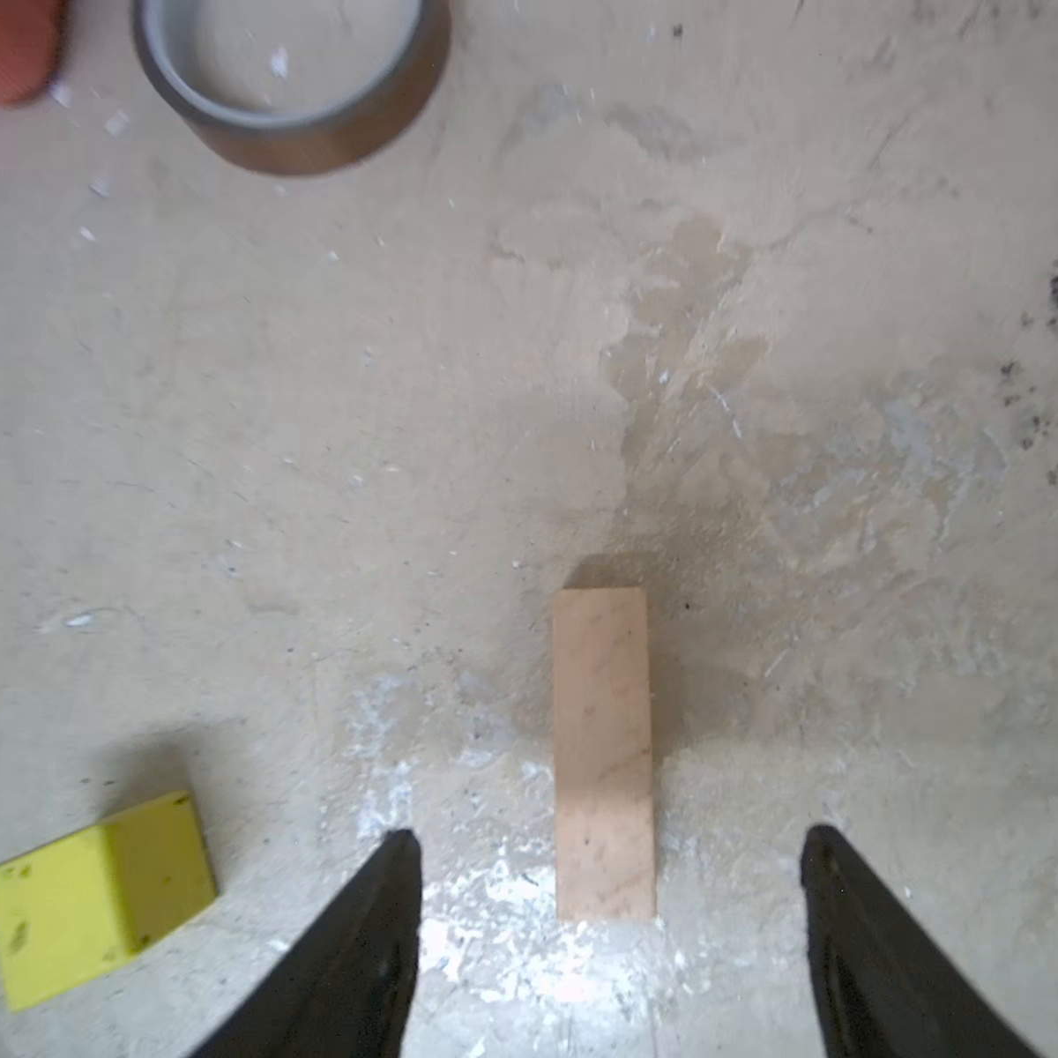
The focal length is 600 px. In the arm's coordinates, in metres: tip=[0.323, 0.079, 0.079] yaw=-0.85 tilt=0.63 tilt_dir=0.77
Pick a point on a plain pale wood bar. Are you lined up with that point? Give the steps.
Plain pale wood bar: at (603, 751)
Spot straight below the gripper: (611, 782)
Gap right in the image ≈ -0.002 m
Gap up in the image ≈ 0.007 m
Image right, in the arm's axes = (cos(yaw), sin(yaw)) = (cos(-0.85), sin(-0.85)) = (0.660, -0.751)
Image up, in the arm's axes = (-sin(yaw), cos(yaw)) = (0.751, 0.660)
Move = gap right * image right + gap up * image up = -0.002 * (0.660, -0.751) + 0.007 * (0.751, 0.660) = (0.004, 0.006) m
Target = tip + move = (0.323, 0.079) + (0.004, 0.006) = (0.327, 0.085) m
Length of the move = sqrt(0.004^2 + 0.006^2) = 0.007 m
Lined up (within 0.02 m)? 0.007 < 0.02, so yes
